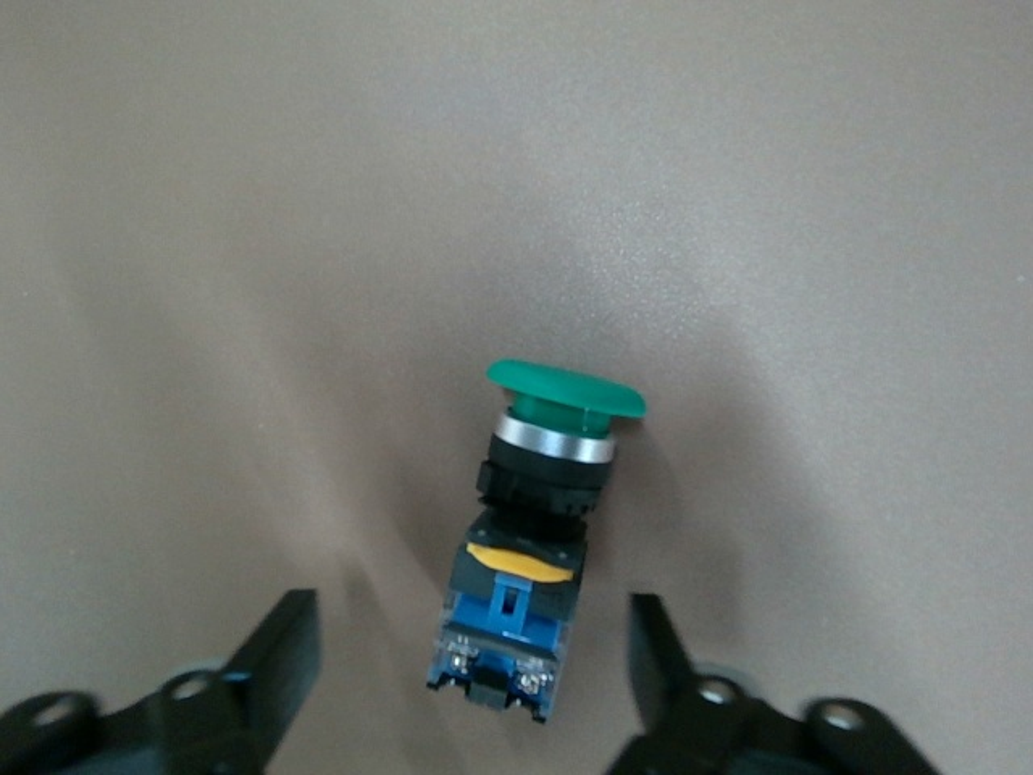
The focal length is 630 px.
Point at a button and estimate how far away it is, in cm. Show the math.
Pixel: (541, 515)
Endpoints: (471, 701), (572, 371)
Size in pixels = √((572 − 471)² + (701 − 371)²) = 345 px
True size ≈ 8.0 cm
Distance = focal length × true size / size in pixels = 630 × 8.0 / 345 = 14.6 cm
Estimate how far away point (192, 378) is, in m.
0.187
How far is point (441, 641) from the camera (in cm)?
14.6
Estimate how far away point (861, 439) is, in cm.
15.8
